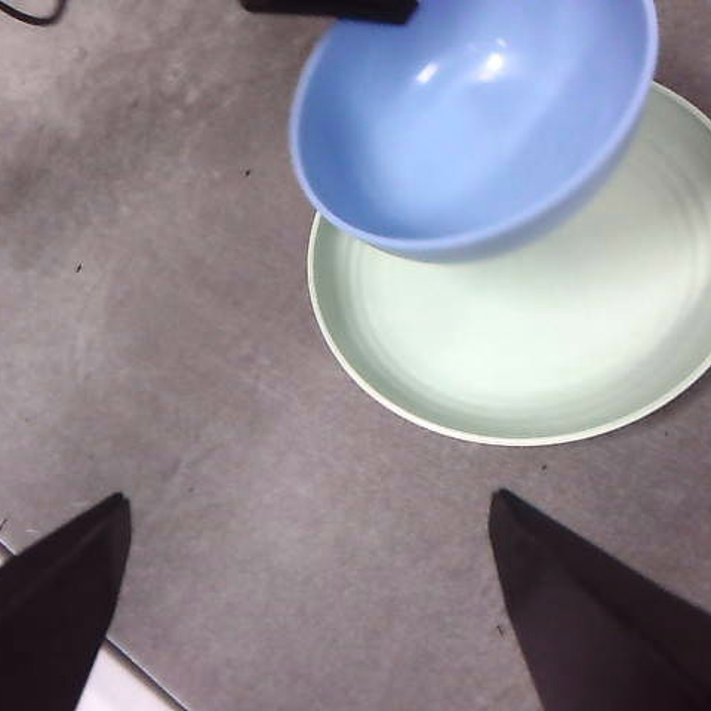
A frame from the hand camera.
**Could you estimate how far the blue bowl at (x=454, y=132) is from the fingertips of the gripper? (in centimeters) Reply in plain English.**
Distance from the fingertips to the blue bowl at (x=454, y=132): 20.1 cm.

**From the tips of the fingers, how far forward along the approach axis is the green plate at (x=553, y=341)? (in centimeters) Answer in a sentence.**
Depth-wise, along the approach, the green plate at (x=553, y=341) lies in front of the fingers by 19.1 cm.

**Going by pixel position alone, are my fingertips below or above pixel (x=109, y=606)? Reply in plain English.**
In the photo, the fingertips are above pixel (x=109, y=606).

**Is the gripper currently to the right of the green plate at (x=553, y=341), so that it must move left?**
no

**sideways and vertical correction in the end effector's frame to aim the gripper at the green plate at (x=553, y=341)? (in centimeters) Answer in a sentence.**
The alignment correction needed for the green plate at (x=553, y=341) in the end effector's frame is 11.4 cm right and 3.6 cm down.

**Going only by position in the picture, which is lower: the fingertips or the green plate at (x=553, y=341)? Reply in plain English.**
The fingertips are lower in the picture.

